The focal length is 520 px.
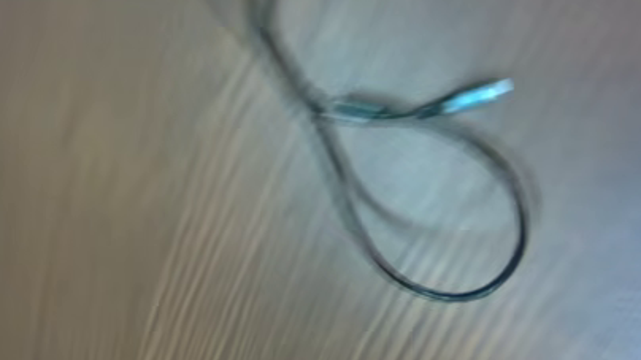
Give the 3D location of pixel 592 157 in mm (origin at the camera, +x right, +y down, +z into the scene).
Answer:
(146, -12, 299)

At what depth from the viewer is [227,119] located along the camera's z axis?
356mm

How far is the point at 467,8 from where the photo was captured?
11.77 inches

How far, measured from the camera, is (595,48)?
28.7 cm

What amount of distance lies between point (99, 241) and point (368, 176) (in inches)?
9.40

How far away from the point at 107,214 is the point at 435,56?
0.279 metres

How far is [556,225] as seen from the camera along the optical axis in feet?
1.026

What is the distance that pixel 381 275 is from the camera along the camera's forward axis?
13.81 inches

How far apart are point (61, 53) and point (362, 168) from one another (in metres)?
0.250

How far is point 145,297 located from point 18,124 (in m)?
0.184

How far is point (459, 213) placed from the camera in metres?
0.327

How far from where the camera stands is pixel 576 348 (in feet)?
1.070

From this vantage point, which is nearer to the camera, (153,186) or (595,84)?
(595,84)

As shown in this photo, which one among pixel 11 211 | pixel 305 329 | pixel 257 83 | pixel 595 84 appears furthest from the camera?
pixel 11 211

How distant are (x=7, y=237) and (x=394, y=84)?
14.92 inches

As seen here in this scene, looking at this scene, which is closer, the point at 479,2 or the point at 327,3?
the point at 479,2

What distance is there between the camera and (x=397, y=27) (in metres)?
0.311

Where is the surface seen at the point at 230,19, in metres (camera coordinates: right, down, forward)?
(-0.060, -0.105, 0.338)

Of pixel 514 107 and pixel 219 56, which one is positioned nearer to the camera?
pixel 514 107

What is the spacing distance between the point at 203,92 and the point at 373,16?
0.409 ft

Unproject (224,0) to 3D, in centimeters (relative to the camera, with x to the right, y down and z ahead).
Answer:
(-6.3, -11.7, 33.6)

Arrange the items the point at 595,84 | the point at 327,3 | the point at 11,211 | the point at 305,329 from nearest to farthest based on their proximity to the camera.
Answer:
the point at 595,84 < the point at 327,3 < the point at 305,329 < the point at 11,211

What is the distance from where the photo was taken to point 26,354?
48.4 cm
